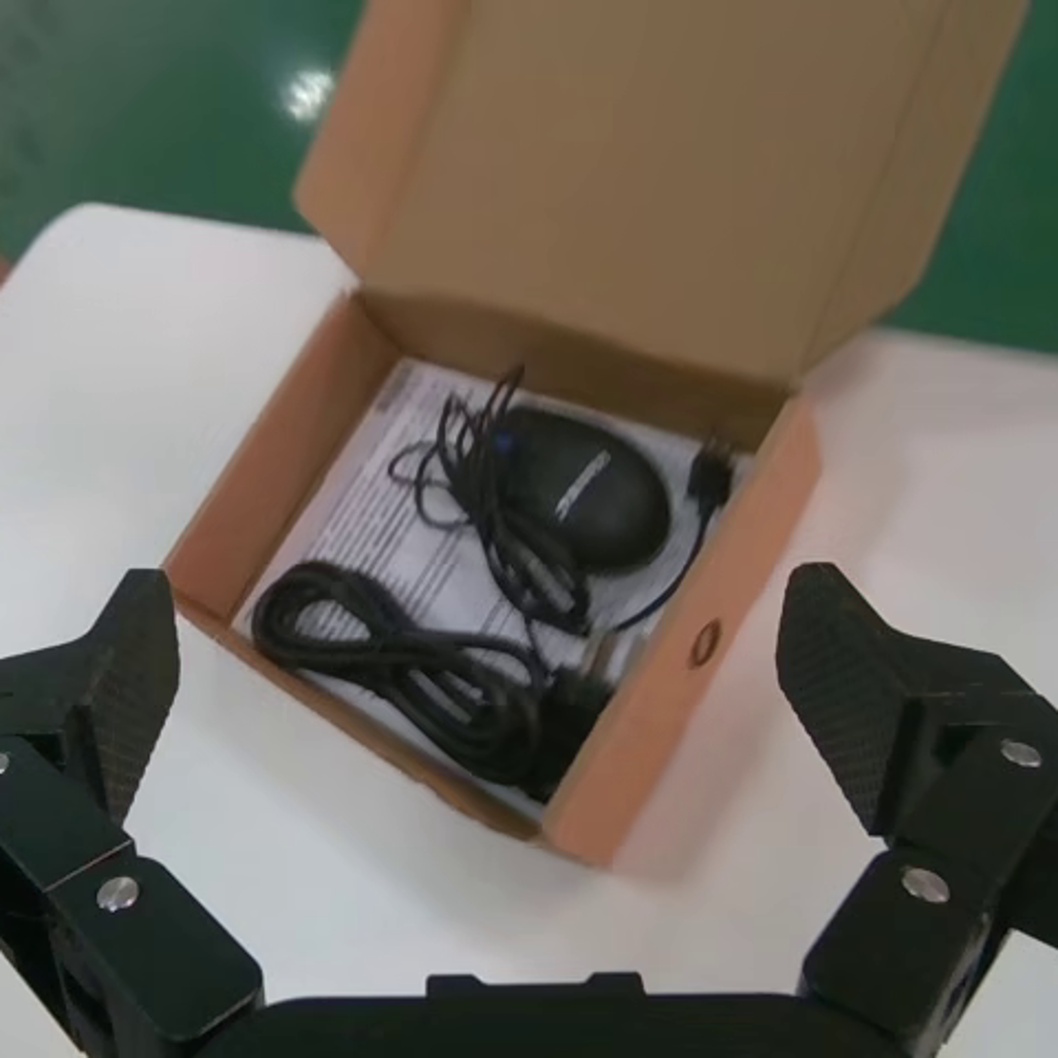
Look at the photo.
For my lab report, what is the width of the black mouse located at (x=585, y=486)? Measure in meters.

0.04 m

